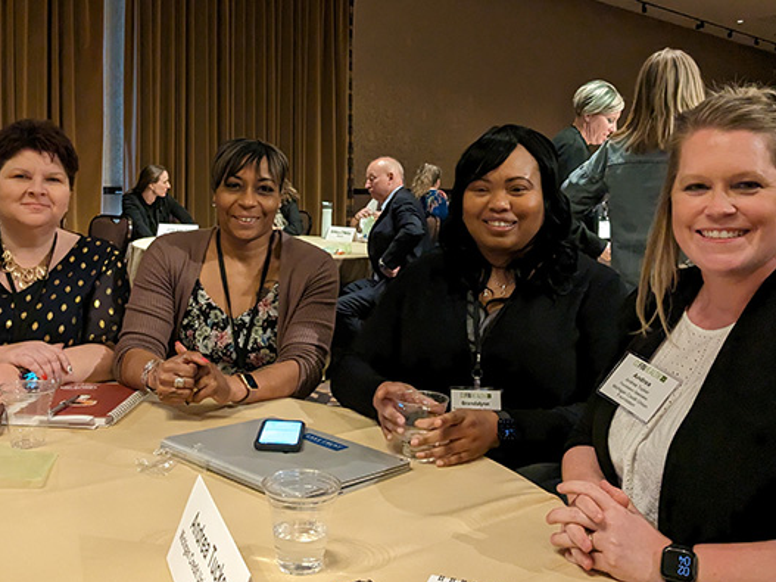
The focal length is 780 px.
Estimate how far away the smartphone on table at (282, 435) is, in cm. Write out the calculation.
Edge pixels: (256, 434), (304, 437)
Real size ≈ 8.5 cm
Apparent size = √((304 − 256)² + (437 − 434)²) = 48 px
Distance = focal length × real size ÷ apparent size = 780 × 8.5 ÷ 48 = 138.1 cm
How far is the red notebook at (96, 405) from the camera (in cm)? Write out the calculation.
Edge pixels: (52, 398), (146, 398)
Real size ≈ 19.7 cm
Apparent size = 146 − 52 = 94 px
Distance = focal length × real size ÷ apparent size = 780 × 19.7 ÷ 94 = 163.5 cm
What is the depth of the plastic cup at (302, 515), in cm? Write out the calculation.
Edge pixels: (302, 469), (302, 575)
Real size ≈ 13.3 cm
Apparent size = 575 − 469 = 106 px
Distance = focal length × real size ÷ apparent size = 780 × 13.3 ÷ 106 = 97.9 cm
